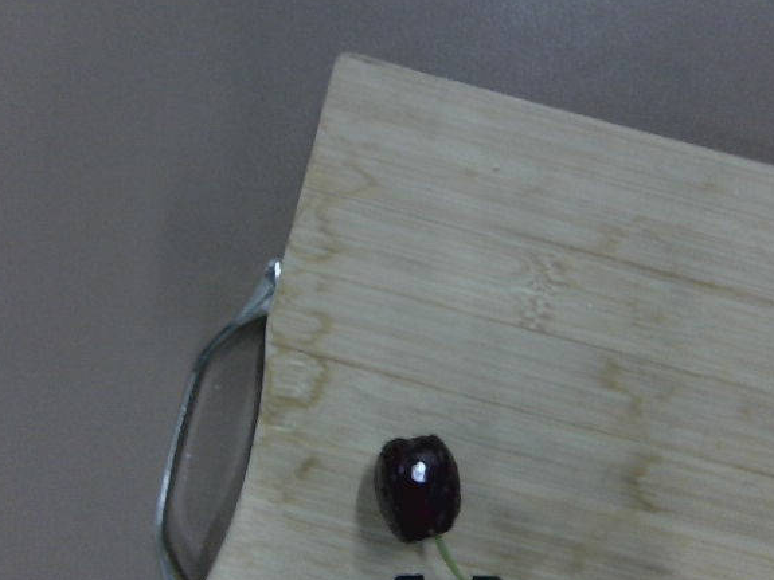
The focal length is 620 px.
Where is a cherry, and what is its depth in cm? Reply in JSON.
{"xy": [417, 485], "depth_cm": 16.0}
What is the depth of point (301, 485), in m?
0.173
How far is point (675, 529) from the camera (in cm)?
17.4
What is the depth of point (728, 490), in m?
0.175
